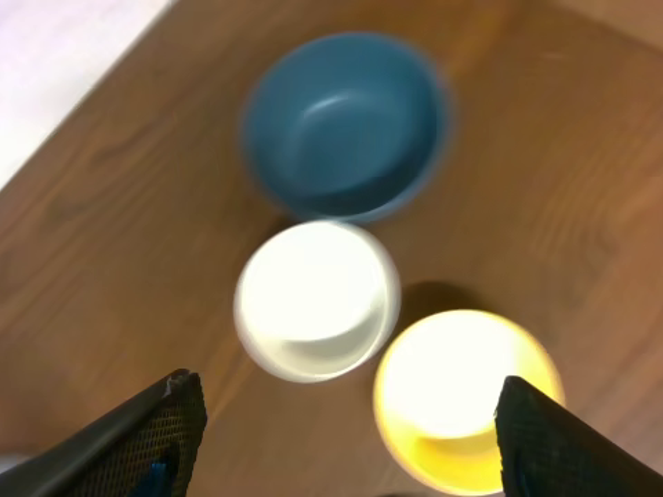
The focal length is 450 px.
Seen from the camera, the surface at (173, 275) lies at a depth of 16.7 in.
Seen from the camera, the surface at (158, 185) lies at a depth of 17.9 in.
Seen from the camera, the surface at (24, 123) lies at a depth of 18.2 in.
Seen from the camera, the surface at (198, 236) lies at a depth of 16.9 in.
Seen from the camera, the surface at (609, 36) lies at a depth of 15.6 in.
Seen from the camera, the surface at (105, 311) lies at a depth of 16.9 in.
